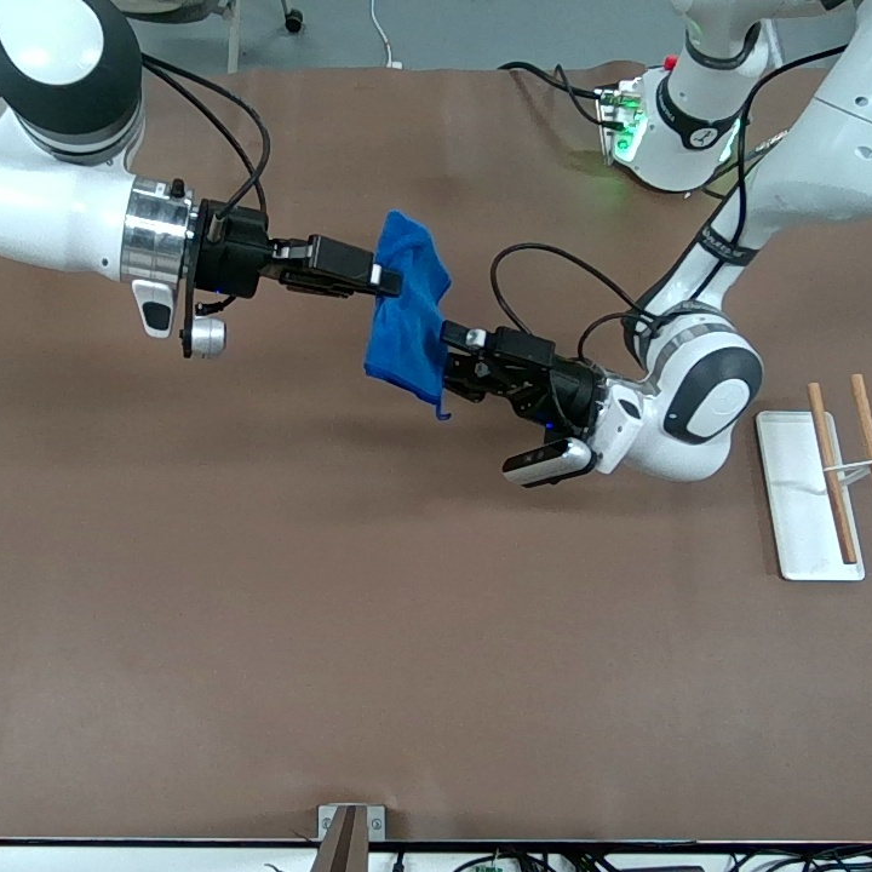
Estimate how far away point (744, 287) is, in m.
1.22
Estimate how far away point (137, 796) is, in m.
0.98
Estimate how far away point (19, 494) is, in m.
1.13
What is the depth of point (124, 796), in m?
0.98
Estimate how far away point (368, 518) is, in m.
1.10
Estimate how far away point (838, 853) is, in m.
0.95
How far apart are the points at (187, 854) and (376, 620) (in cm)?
36.6
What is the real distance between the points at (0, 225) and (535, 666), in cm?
81.0
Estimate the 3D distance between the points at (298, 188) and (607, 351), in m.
0.56
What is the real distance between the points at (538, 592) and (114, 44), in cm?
82.7
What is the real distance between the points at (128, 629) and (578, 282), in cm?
83.6
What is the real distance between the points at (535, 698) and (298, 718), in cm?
30.6
